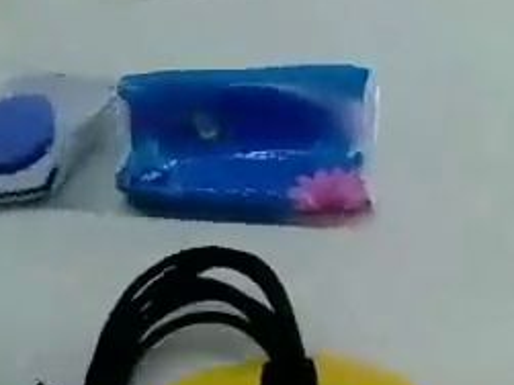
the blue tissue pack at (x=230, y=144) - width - 0.07 m.
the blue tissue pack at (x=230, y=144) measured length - 0.12 m.
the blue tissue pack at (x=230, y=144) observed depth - 0.22 m.
